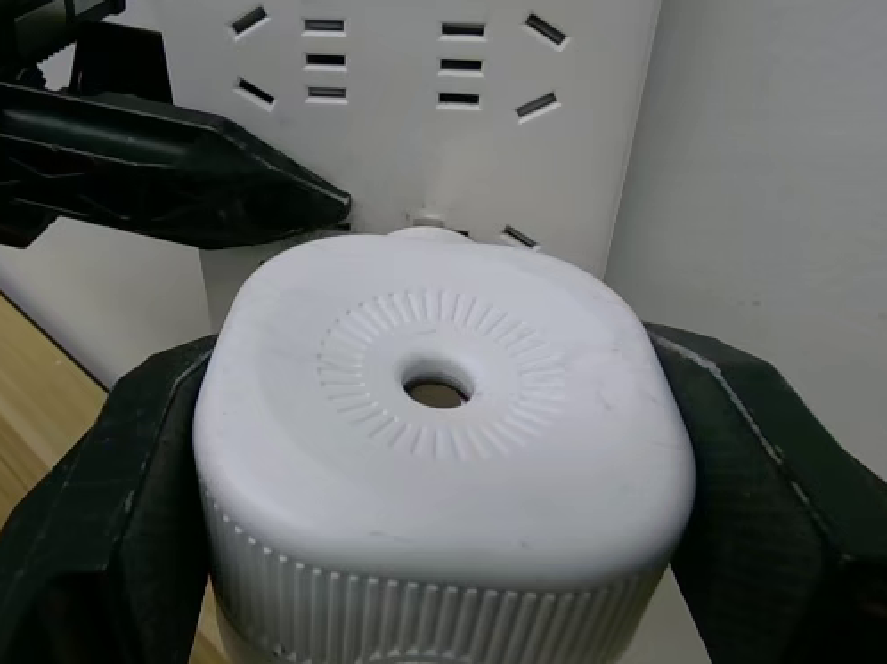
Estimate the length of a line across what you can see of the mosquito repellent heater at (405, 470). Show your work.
Real size: about 5.2 cm
Edge pixels: (199, 483), (691, 452)
Size in pixels = sqrt((691 - 199)^2 + (483 - 452)^2) = 493 px
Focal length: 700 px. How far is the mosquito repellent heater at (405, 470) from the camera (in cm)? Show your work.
Distance from the camera = focal length * real size / size in pixels = 700 * 5.2 / 493 = 7.4 cm
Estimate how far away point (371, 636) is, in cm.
6.6
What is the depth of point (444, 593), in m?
0.063
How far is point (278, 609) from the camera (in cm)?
6.9
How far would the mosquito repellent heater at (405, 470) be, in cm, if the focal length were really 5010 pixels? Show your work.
Distance from the camera = focal length * real size / size in pixels = 5010 * 5.2 / 493 = 52.8 cm
